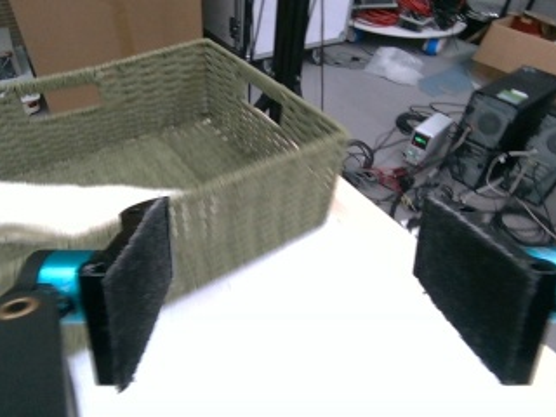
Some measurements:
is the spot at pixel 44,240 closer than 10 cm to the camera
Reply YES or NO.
NO
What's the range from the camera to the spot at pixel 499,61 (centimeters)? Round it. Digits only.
213
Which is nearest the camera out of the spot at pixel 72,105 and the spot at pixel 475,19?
spot at pixel 72,105
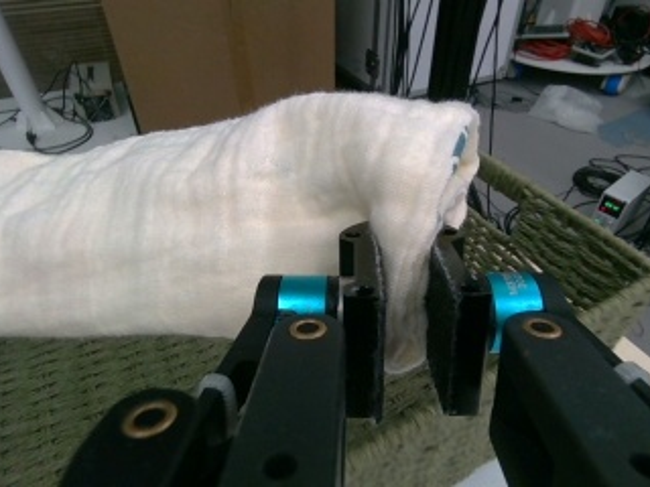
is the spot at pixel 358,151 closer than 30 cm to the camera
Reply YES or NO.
YES
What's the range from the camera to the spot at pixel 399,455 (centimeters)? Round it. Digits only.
18
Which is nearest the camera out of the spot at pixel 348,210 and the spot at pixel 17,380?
spot at pixel 348,210
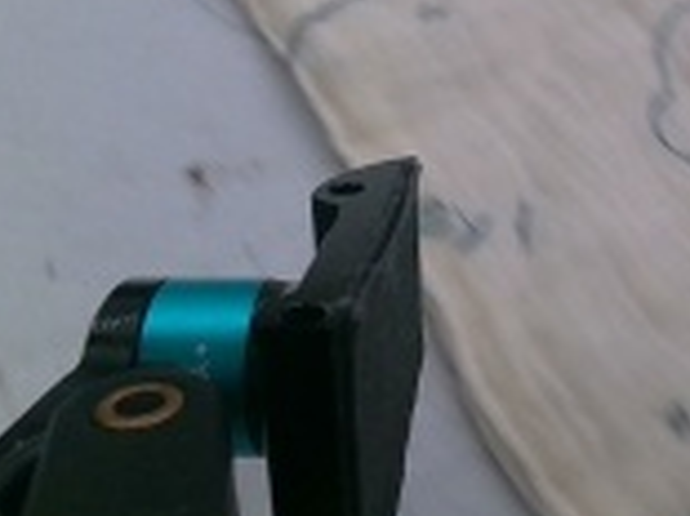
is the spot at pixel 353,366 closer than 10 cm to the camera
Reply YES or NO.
YES
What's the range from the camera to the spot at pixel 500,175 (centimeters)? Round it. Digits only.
17
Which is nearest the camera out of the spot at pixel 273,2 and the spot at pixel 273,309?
spot at pixel 273,309
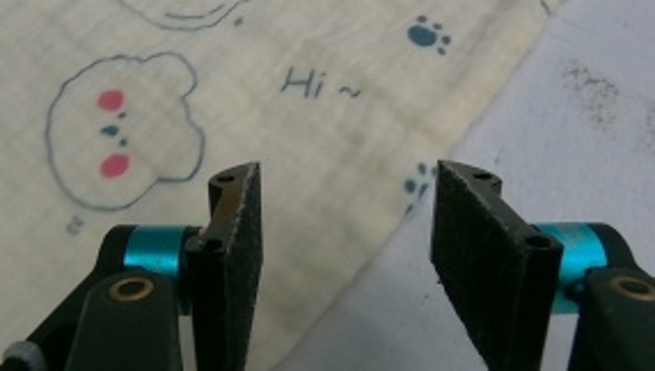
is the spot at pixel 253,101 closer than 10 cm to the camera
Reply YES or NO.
NO
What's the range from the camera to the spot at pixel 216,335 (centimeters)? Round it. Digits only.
7
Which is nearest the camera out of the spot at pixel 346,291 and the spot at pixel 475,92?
spot at pixel 346,291
